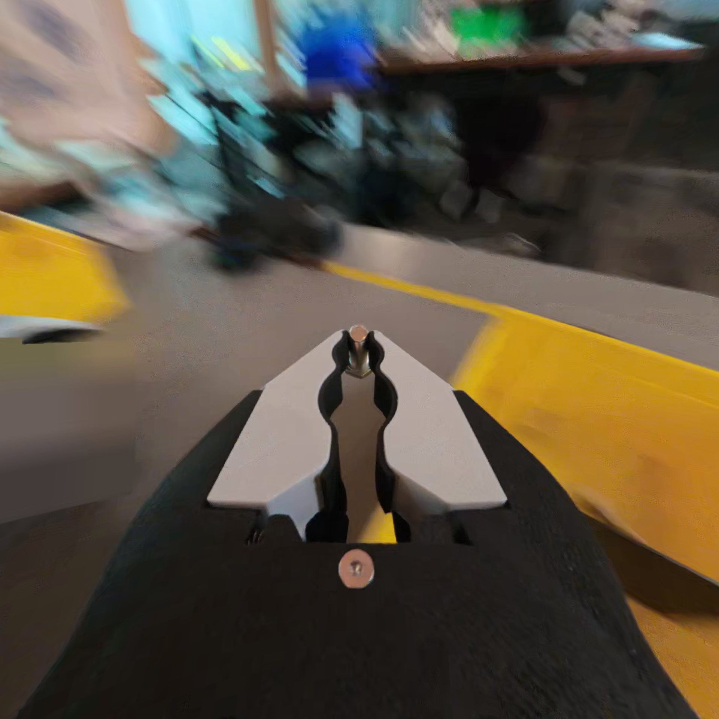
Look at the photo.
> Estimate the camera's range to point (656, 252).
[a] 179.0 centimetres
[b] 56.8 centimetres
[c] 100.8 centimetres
[a]
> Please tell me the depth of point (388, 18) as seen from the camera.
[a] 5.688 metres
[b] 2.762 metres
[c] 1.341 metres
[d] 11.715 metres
[b]
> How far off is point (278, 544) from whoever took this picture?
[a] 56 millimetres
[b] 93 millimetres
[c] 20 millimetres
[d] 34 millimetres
[a]
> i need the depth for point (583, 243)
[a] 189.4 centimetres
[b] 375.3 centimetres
[a]
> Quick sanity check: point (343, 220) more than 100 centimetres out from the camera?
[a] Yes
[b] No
[a]
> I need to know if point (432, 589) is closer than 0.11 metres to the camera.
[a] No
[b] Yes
[b]
